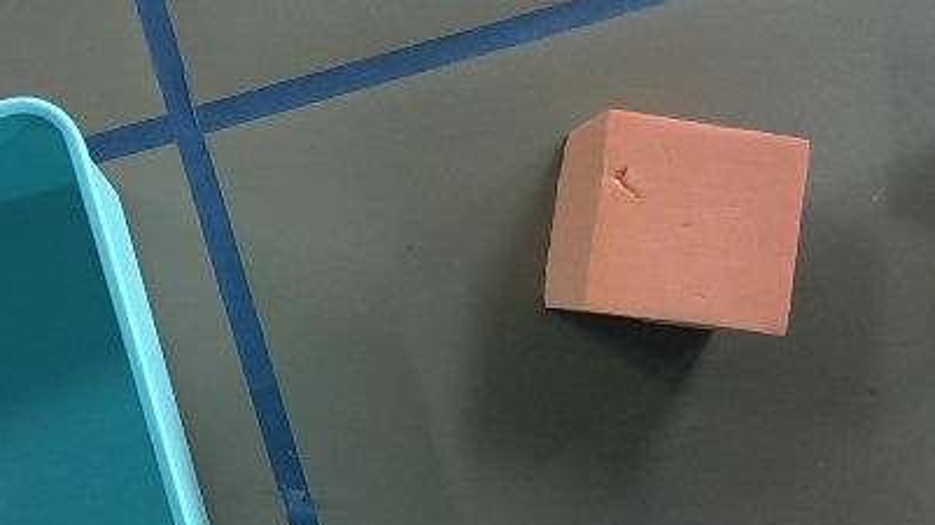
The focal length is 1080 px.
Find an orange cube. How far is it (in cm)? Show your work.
Pixel: (679, 213)
Edge pixels: (664, 321), (690, 122)
Size in the image = sqrt((690 - 664)^2 + (321 - 122)^2) = 201 px
True size ≈ 6.0 cm
Depth = focal length * true size / size in the image = 1080 * 6.0 / 201 = 32.2 cm
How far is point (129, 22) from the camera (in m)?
0.370
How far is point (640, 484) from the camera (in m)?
0.382
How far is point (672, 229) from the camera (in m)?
0.325
